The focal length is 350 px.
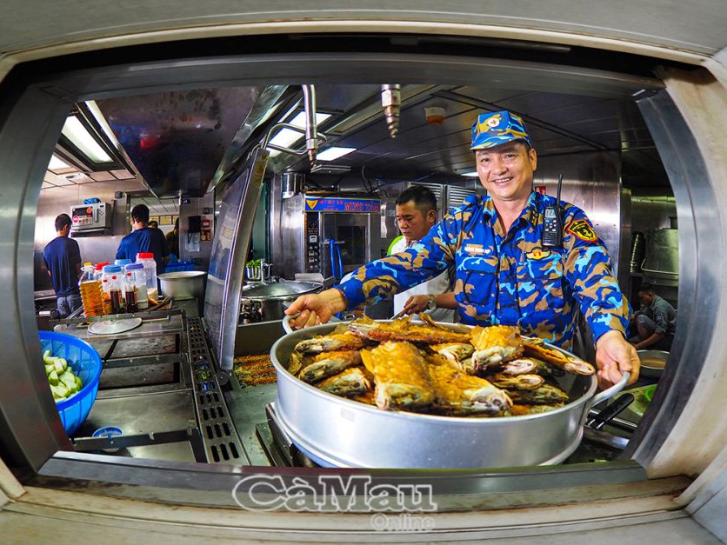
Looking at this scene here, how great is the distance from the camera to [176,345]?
2.33m

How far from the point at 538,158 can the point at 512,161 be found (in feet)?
16.3

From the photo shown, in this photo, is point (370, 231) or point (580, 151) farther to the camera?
point (370, 231)

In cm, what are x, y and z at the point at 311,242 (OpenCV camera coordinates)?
(-122, -70, 810)

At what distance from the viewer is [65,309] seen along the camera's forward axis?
18.4 feet

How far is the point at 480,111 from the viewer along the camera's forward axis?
12.4ft

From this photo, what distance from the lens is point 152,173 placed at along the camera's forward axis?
4108mm

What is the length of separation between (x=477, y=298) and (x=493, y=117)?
1.04 m

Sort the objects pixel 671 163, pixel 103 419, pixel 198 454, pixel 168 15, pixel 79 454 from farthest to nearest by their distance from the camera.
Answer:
1. pixel 103 419
2. pixel 198 454
3. pixel 671 163
4. pixel 79 454
5. pixel 168 15

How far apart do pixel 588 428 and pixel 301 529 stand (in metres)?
0.95

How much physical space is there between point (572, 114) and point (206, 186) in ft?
16.6

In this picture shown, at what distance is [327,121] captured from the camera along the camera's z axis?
12.2 feet

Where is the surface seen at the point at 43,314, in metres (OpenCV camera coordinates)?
(-5.97, 0.78, 6.13)

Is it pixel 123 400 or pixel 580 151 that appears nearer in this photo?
pixel 123 400

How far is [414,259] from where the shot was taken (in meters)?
2.20

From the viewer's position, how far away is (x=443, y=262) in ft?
7.68

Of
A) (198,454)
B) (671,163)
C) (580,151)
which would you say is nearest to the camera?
(671,163)

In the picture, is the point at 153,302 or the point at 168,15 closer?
the point at 168,15

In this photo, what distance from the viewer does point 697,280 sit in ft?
2.81

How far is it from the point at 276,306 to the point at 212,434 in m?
2.20

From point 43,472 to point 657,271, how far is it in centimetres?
1029

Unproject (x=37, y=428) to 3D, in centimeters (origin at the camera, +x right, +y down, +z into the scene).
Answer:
(-72, 34, 72)

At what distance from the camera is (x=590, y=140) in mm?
5099
